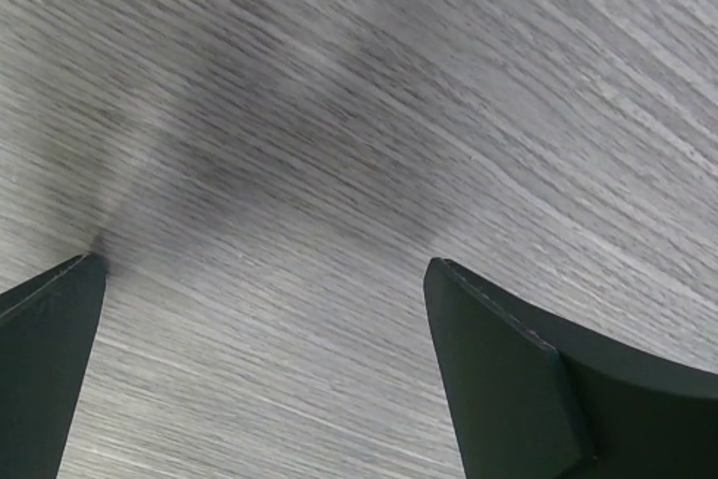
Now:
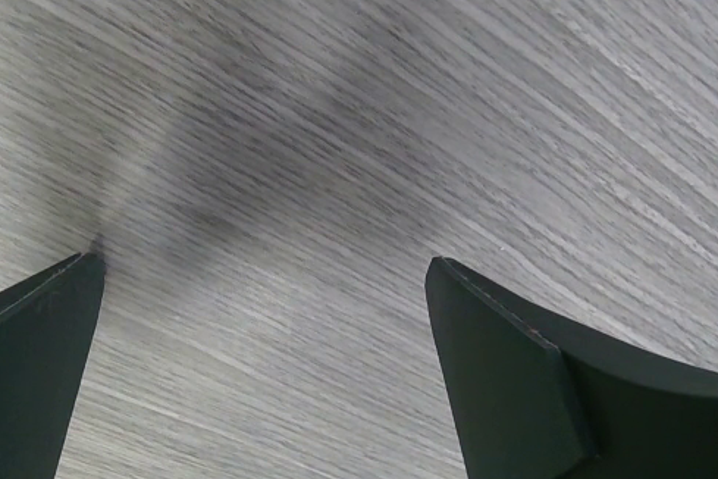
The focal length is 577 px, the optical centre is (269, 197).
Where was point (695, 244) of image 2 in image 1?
[692, 152]
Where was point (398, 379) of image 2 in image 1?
[364, 306]
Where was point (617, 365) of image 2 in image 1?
on the gripper
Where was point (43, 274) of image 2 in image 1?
on the gripper
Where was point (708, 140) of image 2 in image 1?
[709, 28]
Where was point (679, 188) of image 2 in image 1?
[674, 87]
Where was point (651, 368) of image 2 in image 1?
on the gripper
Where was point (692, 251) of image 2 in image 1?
[689, 161]
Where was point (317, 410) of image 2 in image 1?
[278, 340]
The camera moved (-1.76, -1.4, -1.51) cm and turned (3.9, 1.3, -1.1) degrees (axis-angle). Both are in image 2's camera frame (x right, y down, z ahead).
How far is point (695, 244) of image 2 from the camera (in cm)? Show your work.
Match in image 1: (692, 152)
Lens distortion: small
With the camera's turn undone = (692, 152) rotated by (-3.9, -1.3, 1.1) degrees = (672, 200)
Disparity in y = 200 − 244 = -44 px
Pixels from centre = 200 − 197 = 3 px
Depth = (focal length × move down − pixels from centre × move ahead) / disparity = (577 × (-1.4) − 3 × (-1.51)) / (-44) = (-807.8 − (-4.53)) / (-44) = -803.27 / (-44) = 18.3 cm
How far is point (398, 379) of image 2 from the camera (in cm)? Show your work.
Match in image 1: (364, 306)
Lens distortion: small
With the camera's turn undone = (364, 306) rotated by (-3.9, -1.3, 1.1) degrees = (349, 349)
Disparity in x = 349 − 398 = -49 px
Pixels from centre = 349 − 269 = 80 px
Depth = (focal length × move right − pixels from centre × move ahead) / disparity = (577 × (-1.76) − 80 × (-1.51)) / (-49) = (-1015.52 − (-120.8)) / (-49) = -894.72 / (-49) = 18.3 cm
